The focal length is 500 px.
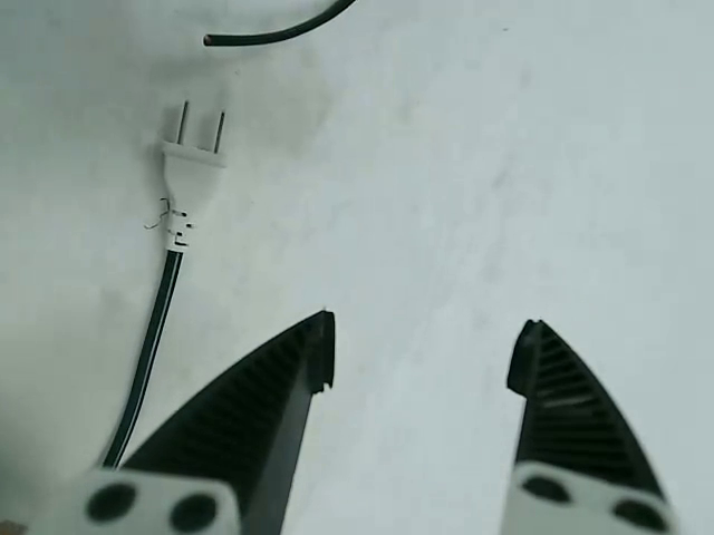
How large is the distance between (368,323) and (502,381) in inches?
2.81

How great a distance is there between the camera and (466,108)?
0.21 meters

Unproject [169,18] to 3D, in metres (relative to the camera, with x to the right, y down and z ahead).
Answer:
(-0.071, -0.090, 0.182)

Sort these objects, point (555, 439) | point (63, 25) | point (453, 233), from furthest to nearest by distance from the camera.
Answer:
point (453, 233) > point (63, 25) > point (555, 439)

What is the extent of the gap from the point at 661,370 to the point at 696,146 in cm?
11.2

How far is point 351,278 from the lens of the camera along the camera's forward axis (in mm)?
210

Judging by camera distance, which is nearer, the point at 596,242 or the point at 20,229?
the point at 20,229

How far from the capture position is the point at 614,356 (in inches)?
9.76

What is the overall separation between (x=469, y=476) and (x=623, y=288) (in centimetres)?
11.7

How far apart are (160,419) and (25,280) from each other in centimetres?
7.1

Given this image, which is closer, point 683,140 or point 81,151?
point 81,151

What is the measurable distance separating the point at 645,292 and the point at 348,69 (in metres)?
0.18

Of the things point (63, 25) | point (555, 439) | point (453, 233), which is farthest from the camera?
point (453, 233)

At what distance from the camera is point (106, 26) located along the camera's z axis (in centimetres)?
17.7

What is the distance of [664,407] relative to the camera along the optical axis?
0.26m

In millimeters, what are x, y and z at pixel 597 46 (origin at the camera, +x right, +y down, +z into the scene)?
(103, -99, 226)

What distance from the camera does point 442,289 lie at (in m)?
0.22

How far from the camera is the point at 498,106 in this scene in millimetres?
217

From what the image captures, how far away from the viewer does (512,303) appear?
0.23 m

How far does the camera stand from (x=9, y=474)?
186mm

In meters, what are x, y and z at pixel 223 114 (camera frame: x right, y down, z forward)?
(-0.054, -0.058, 0.190)

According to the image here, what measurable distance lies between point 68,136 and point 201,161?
0.04 meters

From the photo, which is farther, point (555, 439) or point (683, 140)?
point (683, 140)
